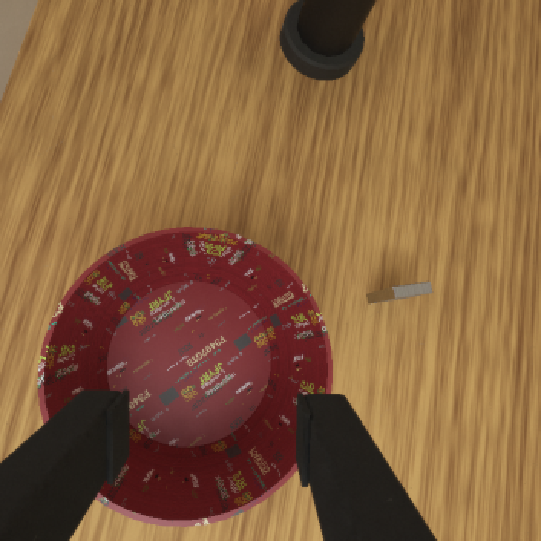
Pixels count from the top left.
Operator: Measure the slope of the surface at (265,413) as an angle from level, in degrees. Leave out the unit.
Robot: 73
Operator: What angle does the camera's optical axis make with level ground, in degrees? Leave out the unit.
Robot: 73
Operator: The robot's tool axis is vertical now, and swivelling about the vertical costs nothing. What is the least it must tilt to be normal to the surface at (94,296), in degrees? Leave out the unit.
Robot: 82
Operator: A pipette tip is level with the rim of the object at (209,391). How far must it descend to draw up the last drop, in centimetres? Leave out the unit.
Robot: 9.5
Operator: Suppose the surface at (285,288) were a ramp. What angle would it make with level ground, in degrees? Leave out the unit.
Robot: 83
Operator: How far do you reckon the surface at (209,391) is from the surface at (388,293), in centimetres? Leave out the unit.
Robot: 17.9
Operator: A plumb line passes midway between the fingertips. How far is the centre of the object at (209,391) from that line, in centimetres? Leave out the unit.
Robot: 1.1
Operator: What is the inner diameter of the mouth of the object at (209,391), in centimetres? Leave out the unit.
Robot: 17.7
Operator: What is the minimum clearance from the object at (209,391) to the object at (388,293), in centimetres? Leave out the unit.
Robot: 9.2
